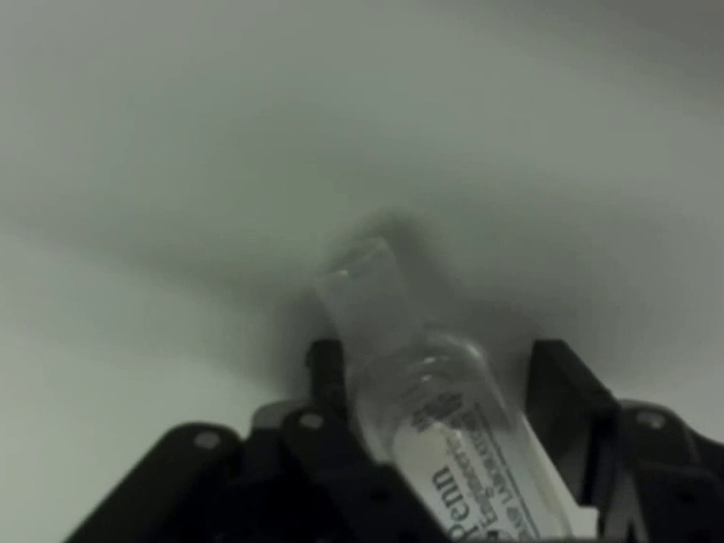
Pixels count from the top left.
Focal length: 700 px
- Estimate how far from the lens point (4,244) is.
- 6.5 inches.
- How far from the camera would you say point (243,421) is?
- 6.8 inches.
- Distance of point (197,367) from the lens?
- 6.7 inches.
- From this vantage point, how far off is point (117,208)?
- 6.5 inches.
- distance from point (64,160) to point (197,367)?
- 2.3 inches.
